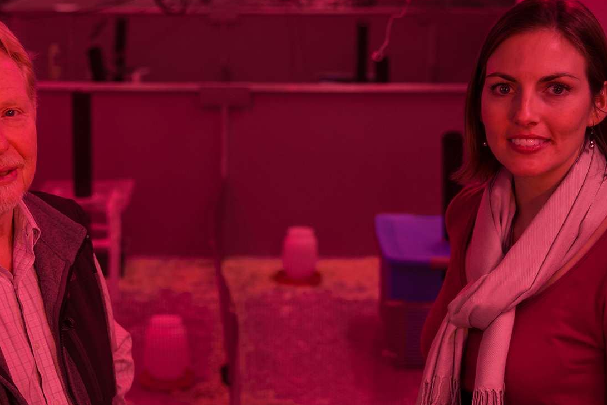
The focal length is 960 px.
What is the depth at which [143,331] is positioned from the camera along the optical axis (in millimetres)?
3266

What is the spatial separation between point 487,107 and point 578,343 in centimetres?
26

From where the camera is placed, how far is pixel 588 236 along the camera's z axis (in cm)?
99

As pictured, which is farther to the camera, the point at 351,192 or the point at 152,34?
the point at 152,34

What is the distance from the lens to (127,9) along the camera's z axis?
6.34 meters

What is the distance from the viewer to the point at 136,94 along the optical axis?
13.0ft

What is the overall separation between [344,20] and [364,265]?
7.43 feet

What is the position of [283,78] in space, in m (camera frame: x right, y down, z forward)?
(-0.13, -0.77, 6.02)

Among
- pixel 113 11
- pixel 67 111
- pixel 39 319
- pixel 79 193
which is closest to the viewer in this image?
pixel 39 319

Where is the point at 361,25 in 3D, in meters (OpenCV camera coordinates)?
(0.27, -0.82, 4.59)

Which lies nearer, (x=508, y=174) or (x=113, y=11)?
(x=508, y=174)

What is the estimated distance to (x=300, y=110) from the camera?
13.1 ft

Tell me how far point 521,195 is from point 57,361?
1.75ft

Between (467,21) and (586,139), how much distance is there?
5.07 metres

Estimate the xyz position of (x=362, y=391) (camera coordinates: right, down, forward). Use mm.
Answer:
(175, 566, 2870)

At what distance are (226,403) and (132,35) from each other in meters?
3.64

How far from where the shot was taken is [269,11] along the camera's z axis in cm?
601

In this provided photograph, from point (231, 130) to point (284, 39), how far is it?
2094 millimetres

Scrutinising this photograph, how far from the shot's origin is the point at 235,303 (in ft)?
11.7

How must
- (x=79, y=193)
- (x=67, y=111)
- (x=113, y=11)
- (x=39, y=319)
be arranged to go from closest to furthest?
1. (x=39, y=319)
2. (x=79, y=193)
3. (x=67, y=111)
4. (x=113, y=11)

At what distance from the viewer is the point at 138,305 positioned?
3549 mm

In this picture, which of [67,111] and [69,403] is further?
[67,111]

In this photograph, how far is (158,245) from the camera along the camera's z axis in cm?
410
